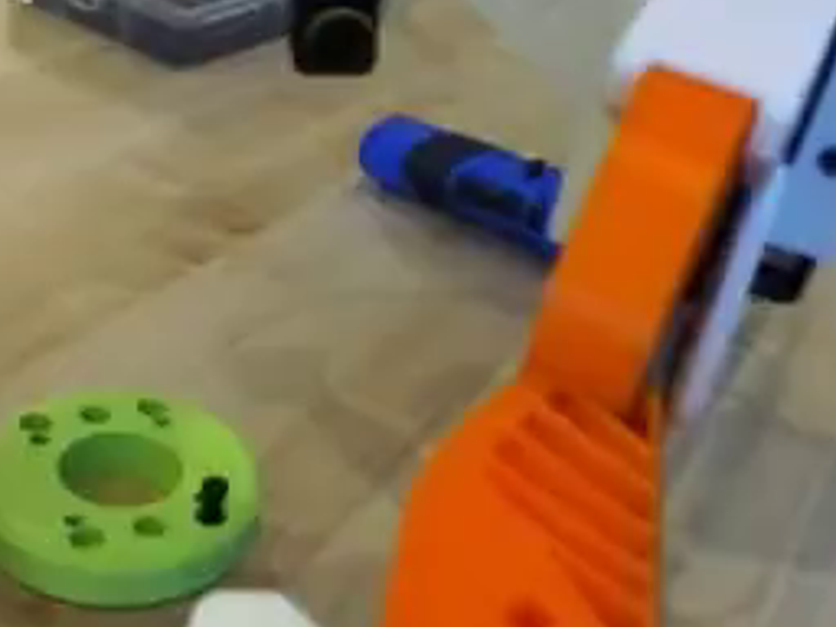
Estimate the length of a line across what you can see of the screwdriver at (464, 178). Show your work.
Physical span ≈ 4.1 cm
Edges: (447, 218), (479, 143)
Span in the image = √((479 − 447)² + (218 − 143)²) = 82 px
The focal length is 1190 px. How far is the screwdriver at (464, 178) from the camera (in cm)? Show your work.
Depth = focal length × physical span / span in the image = 1190 × 4.1 / 82 = 59.5 cm
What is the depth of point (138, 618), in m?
0.362
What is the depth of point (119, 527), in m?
0.362
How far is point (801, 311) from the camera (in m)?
0.636
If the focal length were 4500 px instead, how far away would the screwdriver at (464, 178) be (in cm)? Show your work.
Depth = focal length × physical span / span in the image = 4500 × 4.1 / 82 = 225.0 cm
